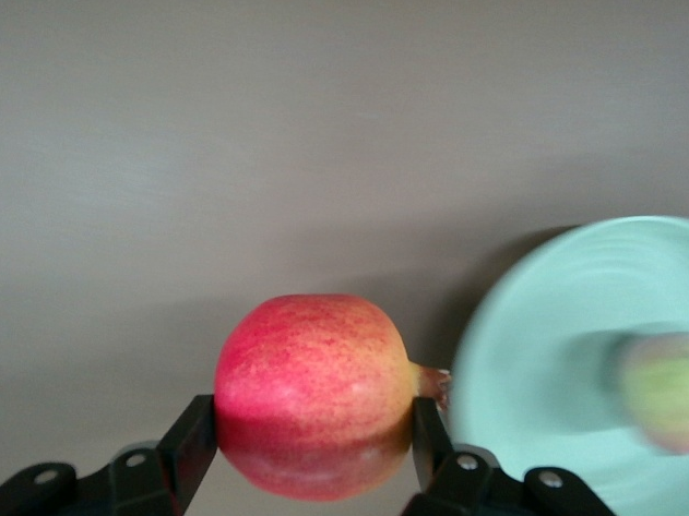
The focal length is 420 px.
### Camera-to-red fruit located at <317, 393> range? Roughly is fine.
123 millimetres.

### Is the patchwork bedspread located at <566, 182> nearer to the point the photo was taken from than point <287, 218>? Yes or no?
Not in frame.

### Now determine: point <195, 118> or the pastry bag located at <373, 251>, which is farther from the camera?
Can't see any pastry bag.

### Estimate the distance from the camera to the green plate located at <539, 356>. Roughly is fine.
289 millimetres.

